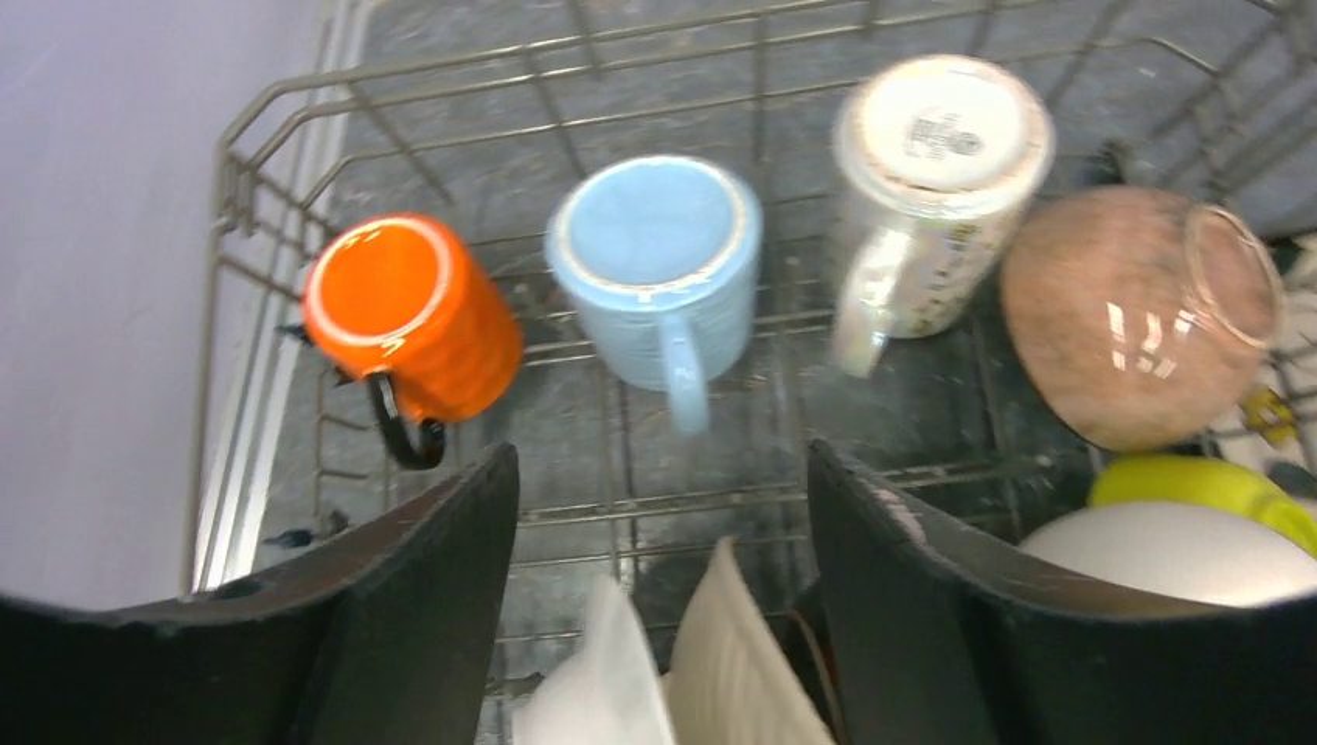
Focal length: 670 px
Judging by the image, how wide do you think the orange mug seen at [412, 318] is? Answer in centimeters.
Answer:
8.0 cm
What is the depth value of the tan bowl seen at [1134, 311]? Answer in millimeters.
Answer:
271 mm
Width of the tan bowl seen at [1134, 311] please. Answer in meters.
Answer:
0.118 m
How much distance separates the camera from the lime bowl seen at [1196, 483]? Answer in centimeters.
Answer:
28.5 cm
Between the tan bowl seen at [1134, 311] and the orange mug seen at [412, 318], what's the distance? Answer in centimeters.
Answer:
31.2 cm
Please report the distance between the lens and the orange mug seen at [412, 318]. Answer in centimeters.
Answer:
31.1 cm
